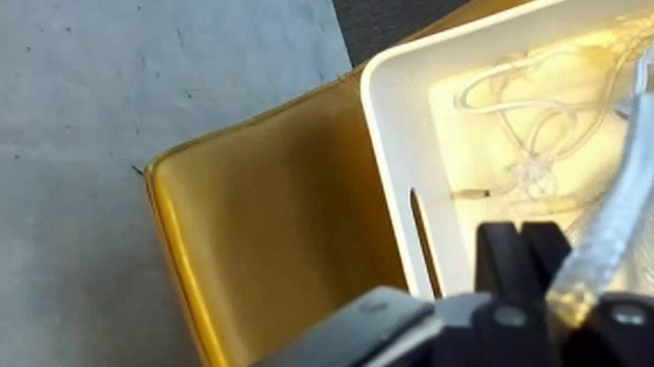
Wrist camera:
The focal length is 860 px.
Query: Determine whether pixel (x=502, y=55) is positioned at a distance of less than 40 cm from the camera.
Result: no
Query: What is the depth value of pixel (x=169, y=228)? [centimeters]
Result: roughly 54.7 cm
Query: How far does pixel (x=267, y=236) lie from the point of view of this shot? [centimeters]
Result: roughly 60.7 cm
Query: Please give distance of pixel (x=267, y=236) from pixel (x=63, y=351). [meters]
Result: roughly 0.188 m
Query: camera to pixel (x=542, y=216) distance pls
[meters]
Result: roughly 0.711 m
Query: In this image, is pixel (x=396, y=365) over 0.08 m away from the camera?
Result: yes
